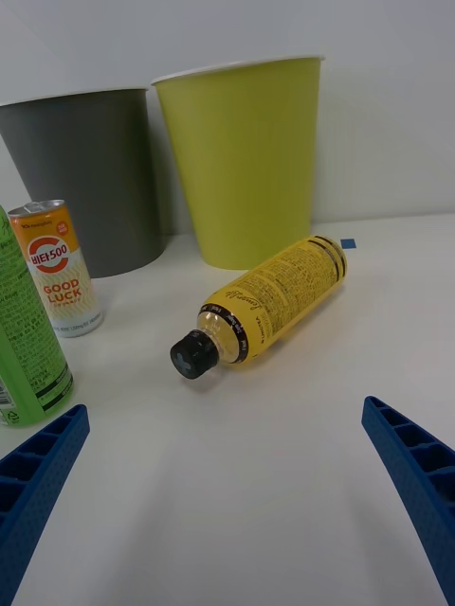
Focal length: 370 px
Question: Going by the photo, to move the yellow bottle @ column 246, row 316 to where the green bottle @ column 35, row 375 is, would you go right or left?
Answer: left

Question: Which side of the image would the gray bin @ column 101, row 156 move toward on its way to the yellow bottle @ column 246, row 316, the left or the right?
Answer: right

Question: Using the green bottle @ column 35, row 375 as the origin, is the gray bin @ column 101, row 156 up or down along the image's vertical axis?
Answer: up

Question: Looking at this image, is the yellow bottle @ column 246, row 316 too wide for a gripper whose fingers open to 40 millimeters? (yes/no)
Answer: Yes

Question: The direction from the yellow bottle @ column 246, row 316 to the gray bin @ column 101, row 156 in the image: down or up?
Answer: up

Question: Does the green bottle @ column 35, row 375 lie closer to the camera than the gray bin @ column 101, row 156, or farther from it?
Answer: closer

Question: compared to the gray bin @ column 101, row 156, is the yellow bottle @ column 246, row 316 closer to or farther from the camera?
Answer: closer

